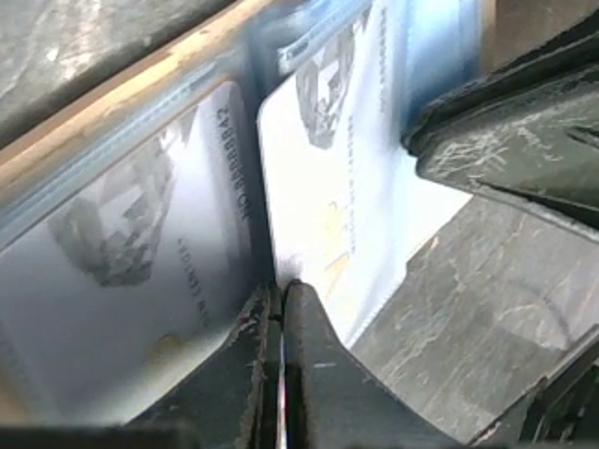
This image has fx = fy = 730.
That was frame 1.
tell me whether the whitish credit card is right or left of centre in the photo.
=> left
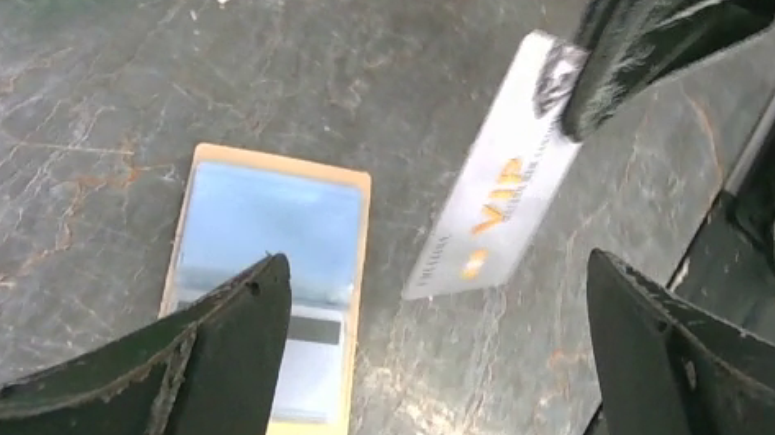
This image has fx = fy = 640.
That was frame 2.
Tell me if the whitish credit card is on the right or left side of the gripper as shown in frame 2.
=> right
